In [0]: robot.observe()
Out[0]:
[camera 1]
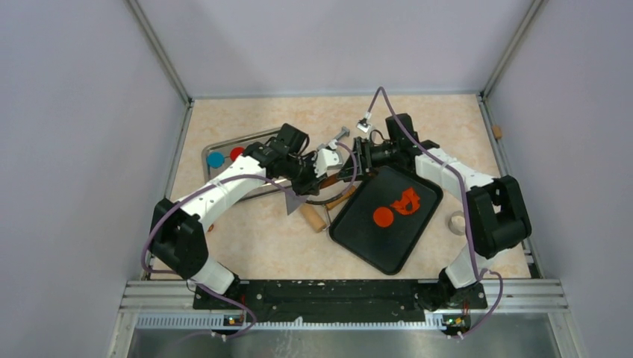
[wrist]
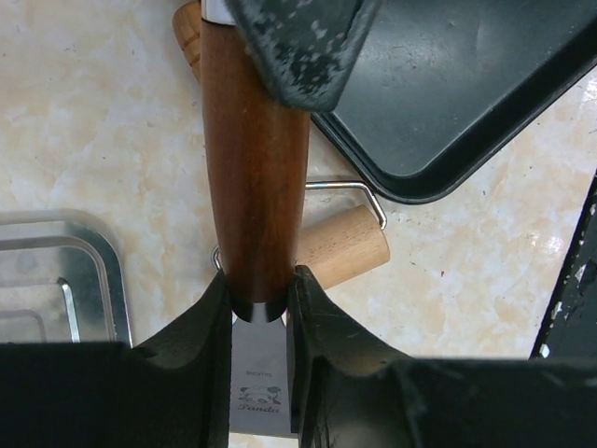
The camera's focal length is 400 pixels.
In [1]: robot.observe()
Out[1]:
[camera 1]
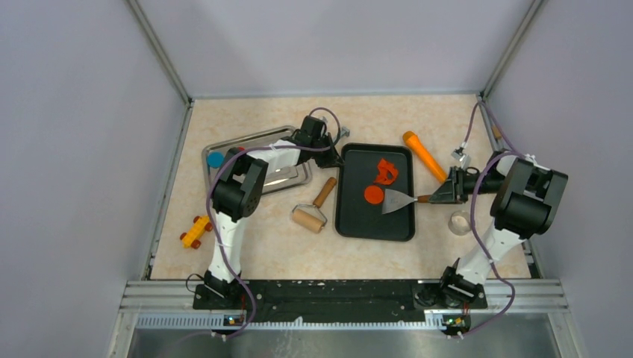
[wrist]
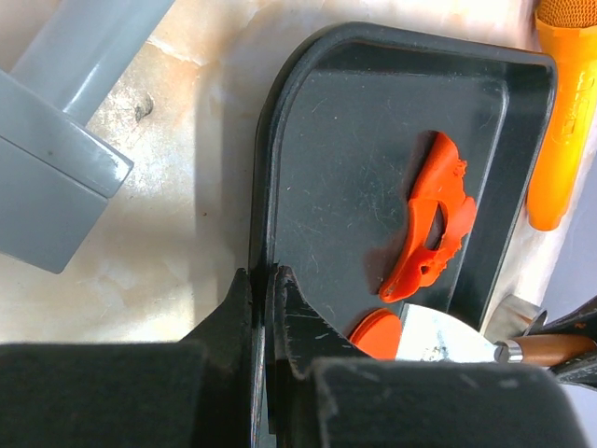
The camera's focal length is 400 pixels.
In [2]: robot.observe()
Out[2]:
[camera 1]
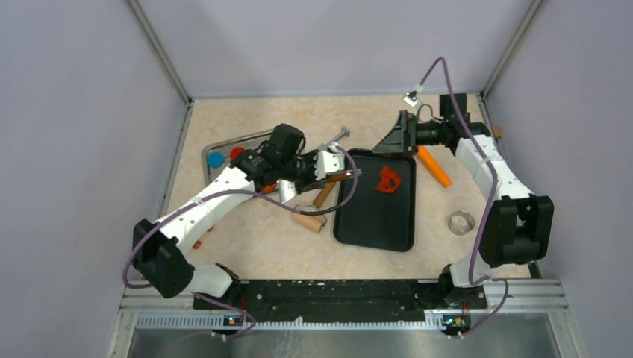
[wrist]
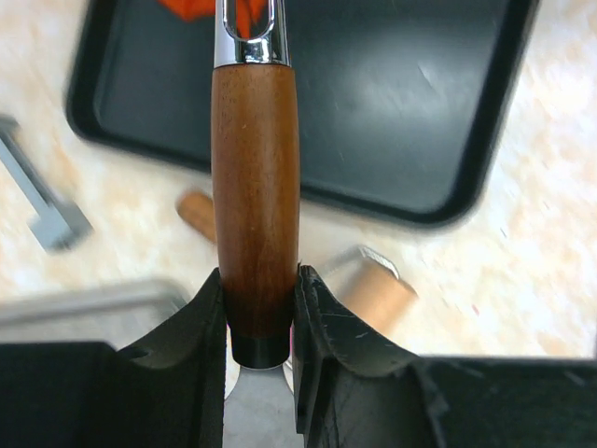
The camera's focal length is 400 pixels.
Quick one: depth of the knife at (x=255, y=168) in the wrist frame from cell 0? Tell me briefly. Approximately 8.9 centimeters.
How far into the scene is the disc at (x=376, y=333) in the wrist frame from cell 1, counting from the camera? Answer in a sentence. The disc at (x=376, y=333) in the wrist frame from cell 1 sits about 24.5 centimeters away.
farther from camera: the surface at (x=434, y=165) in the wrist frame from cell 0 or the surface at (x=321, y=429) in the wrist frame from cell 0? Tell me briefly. The surface at (x=434, y=165) in the wrist frame from cell 0.
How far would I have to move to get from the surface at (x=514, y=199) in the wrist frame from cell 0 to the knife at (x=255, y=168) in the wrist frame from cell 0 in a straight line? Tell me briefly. Estimated: 25.6 centimeters.
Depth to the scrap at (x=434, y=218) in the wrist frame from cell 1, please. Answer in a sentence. The depth is 24.8 centimeters.
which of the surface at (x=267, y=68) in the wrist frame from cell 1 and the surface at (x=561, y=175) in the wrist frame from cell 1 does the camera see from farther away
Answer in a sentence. The surface at (x=561, y=175) in the wrist frame from cell 1 is further away.
